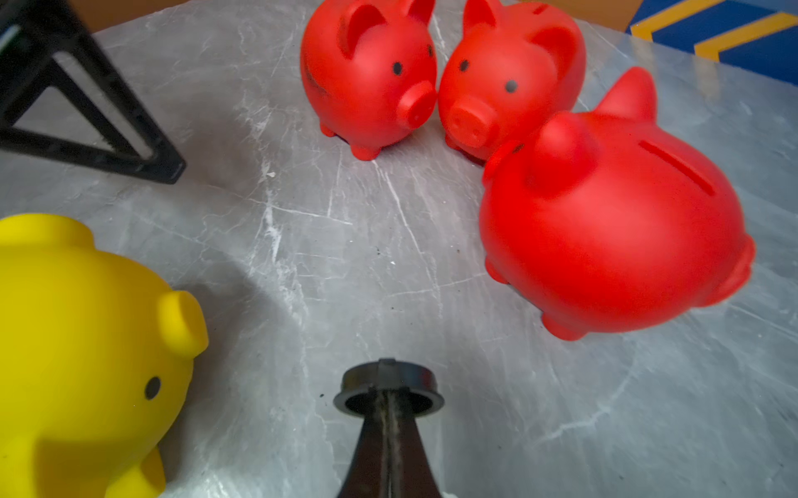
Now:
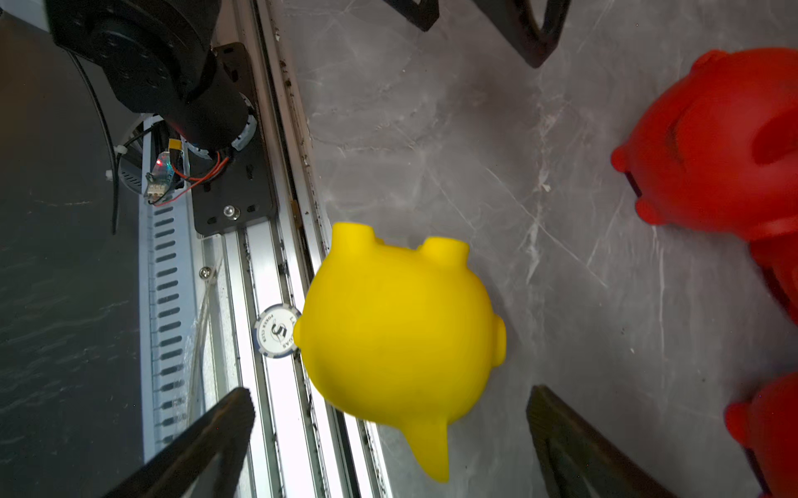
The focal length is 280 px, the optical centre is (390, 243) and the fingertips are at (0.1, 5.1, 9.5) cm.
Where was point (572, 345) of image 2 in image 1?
[336, 292]
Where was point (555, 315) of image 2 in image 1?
[311, 275]
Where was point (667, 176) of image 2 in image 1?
[330, 108]
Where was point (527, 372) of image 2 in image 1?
[298, 349]
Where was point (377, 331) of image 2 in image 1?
out of view
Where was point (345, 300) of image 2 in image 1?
out of view
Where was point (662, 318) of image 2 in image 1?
[406, 222]
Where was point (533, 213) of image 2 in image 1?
[263, 200]
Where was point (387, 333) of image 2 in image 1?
out of view
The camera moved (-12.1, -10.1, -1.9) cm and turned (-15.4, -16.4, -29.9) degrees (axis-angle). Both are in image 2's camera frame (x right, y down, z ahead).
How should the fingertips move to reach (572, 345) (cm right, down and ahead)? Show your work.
In image 1: (336, 292)
Lens distortion: small
Corrected for the turn = (336, 292) rotated by (15.4, 16.4, 29.9) degrees = (416, 207)
Shift in x = 416 − 572 = -156 px
Pixels from centre = 416 − 390 = 26 px
Depth = (focal length × move right − pixels from centre × move ahead) / shift = (280 × (-12.1) − 26 × (-1.9)) / (-156) = (-3388 − (-49.4)) / (-156) = -3338.6 / (-156) = 21.4 cm
Right of the camera ≈ 14.0 cm
Down from the camera ≈ 7.3 cm
Offset = (right, down, depth) − fingertips = (14.0, 7.3, 21.4) − (0.1, 5.1, 9.5) = (13.9, 2.2, 11.9) cm
If I closed now, would that point be between the fingertips? no
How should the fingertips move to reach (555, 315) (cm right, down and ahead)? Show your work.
In image 1: (311, 275)
Lens distortion: small
Corrected for the turn = (311, 275) rotated by (15.4, 16.4, 29.9) degrees = (403, 180)
Shift in x = 403 − 555 = -152 px
Pixels from centre = 403 − 390 = 13 px
Depth = (focal length × move right − pixels from centre × move ahead) / shift = (280 × (-12.1) − 13 × (-1.9)) / (-152) = (-3388 − (-24.7)) / (-152) = -3363.3 / (-152) = 22.1 cm
Right of the camera ≈ 13.0 cm
Down from the camera ≈ 5.4 cm
Offset = (right, down, depth) − fingertips = (13.0, 5.4, 22.1) − (0.1, 5.1, 9.5) = (12.9, 0.3, 12.6) cm
If I closed now, would that point be between the fingertips? no
